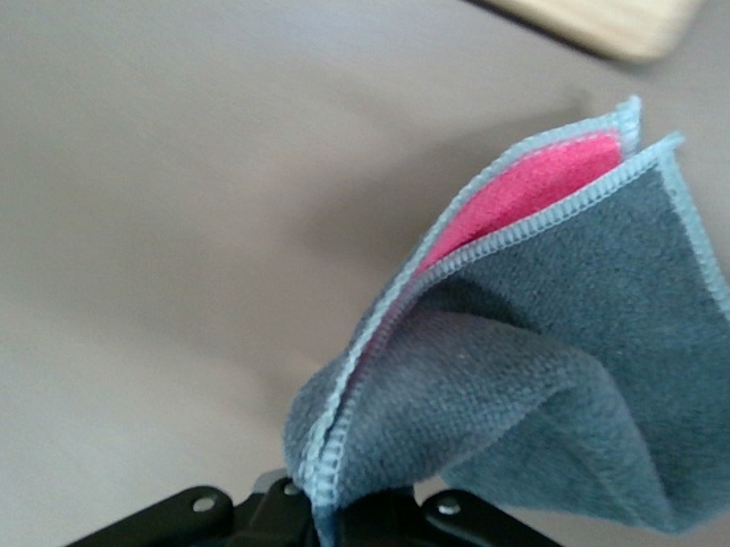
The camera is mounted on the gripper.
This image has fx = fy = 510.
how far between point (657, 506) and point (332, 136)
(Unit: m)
Estimated: 0.174 m.

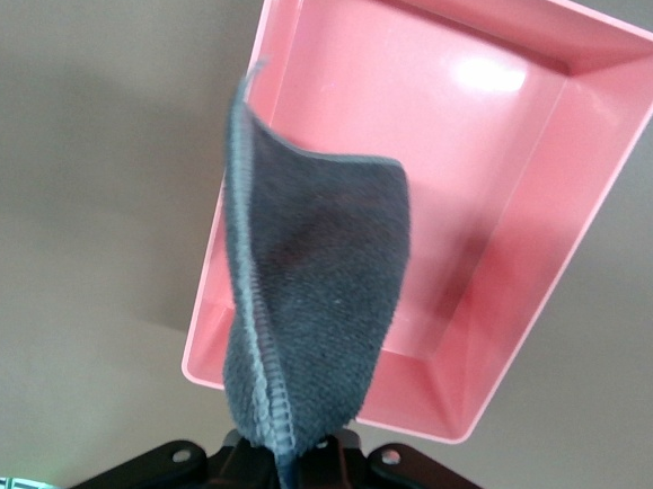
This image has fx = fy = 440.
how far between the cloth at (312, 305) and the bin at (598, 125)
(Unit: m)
Estimated: 0.271 m.

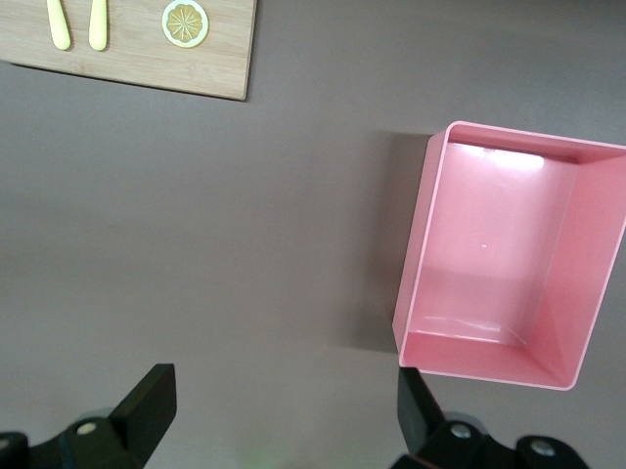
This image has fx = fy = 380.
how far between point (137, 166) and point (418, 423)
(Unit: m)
Estimated: 0.537 m.

